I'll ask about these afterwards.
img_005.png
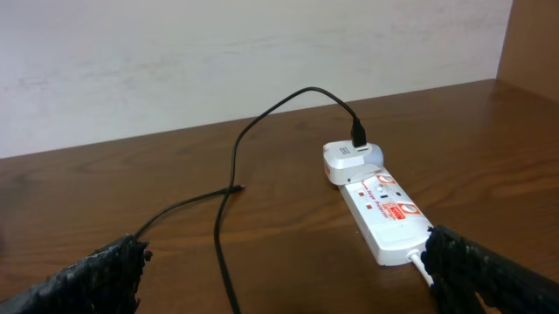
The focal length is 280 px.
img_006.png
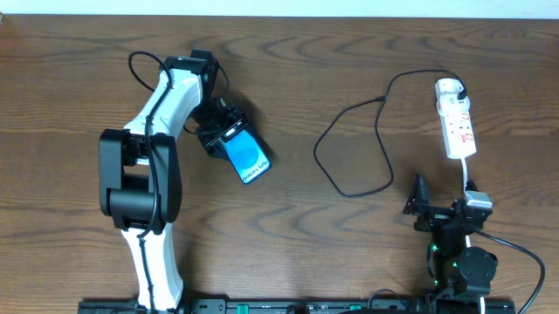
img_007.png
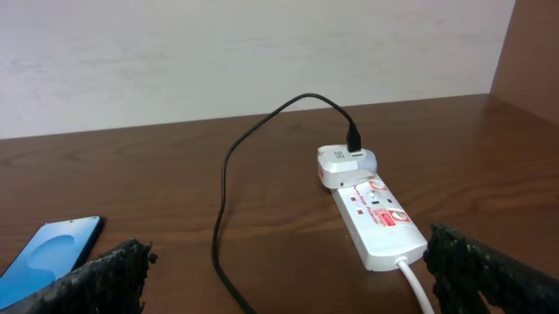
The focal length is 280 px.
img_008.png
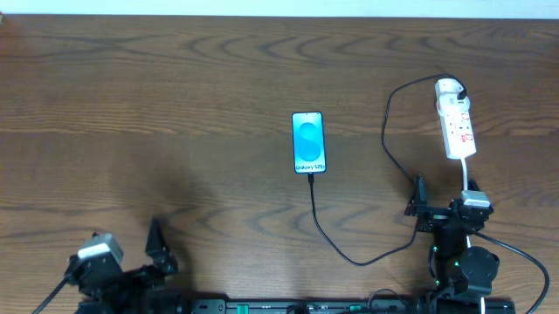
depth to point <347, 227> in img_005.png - 0.318 metres
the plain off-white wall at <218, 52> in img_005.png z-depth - 0.534 metres
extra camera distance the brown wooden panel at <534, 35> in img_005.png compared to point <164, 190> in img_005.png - 0.109 metres
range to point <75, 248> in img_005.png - 0.345 metres
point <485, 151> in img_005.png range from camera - 0.405 metres
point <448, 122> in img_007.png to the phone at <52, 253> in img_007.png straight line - 0.634 metres
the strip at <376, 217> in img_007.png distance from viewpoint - 0.300 metres
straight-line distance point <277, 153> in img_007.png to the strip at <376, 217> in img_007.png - 0.212 metres
